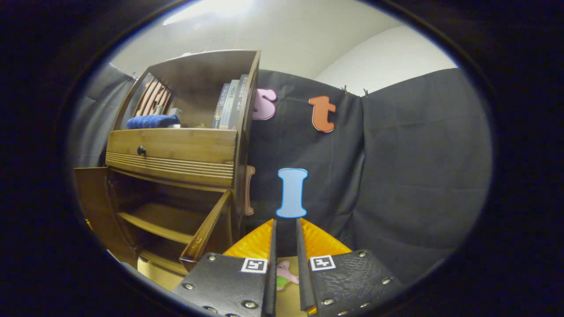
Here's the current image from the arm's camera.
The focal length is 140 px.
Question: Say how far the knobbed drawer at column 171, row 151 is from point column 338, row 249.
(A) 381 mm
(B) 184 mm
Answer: A

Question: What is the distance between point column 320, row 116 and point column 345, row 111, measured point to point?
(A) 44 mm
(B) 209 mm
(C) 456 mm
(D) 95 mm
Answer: B

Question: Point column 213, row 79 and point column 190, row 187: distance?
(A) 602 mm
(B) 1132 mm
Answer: A

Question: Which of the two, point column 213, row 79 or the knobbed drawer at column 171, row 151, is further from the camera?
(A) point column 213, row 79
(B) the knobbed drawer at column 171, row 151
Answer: A

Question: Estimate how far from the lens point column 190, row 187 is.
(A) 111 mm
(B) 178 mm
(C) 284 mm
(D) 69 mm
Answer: C

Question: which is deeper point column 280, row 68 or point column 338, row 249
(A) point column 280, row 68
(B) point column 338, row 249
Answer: A

